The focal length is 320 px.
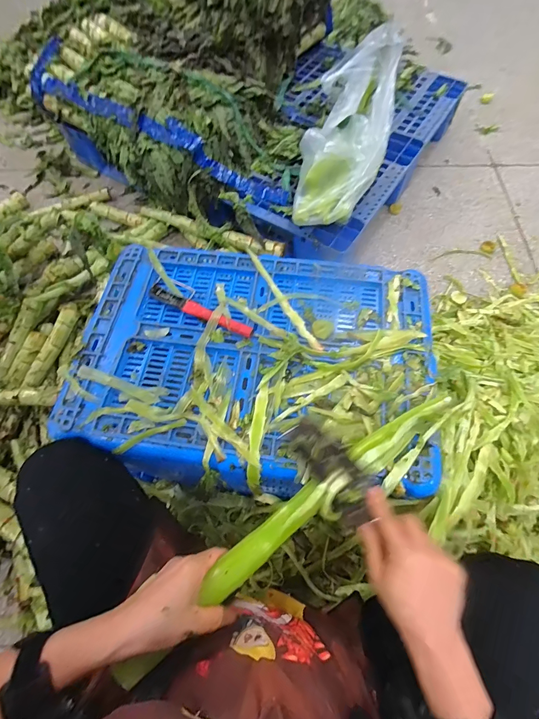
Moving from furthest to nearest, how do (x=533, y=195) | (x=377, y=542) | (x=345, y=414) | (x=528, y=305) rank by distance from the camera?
1. (x=533, y=195)
2. (x=528, y=305)
3. (x=345, y=414)
4. (x=377, y=542)

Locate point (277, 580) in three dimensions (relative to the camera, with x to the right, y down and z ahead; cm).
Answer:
(1.5, 41.3, 60.5)

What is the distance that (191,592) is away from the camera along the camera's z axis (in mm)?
334

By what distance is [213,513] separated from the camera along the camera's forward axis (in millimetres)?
693

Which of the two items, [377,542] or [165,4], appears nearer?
[377,542]

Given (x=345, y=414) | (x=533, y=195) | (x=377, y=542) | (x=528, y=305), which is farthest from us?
(x=533, y=195)

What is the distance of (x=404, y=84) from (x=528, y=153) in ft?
1.829

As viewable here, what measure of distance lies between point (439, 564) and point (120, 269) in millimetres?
658

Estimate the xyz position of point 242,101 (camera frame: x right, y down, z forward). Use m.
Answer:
(-0.082, -0.800, 1.003)

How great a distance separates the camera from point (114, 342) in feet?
1.801

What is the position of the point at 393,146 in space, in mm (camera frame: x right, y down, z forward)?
(414, -713, 1085)

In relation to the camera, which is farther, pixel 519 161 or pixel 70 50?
pixel 519 161

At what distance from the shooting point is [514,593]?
408 mm

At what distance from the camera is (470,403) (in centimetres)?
55.8

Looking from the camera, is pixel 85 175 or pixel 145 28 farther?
pixel 85 175

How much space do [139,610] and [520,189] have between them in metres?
1.623

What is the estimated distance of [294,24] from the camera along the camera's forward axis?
1.072 meters

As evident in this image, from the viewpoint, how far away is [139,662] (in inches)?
12.72

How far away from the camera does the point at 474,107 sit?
1.435m

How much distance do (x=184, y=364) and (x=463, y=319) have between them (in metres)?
0.820

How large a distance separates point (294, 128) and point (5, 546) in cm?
143.1

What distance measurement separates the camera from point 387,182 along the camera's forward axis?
1.008m

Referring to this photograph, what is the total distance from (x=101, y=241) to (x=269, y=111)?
743mm
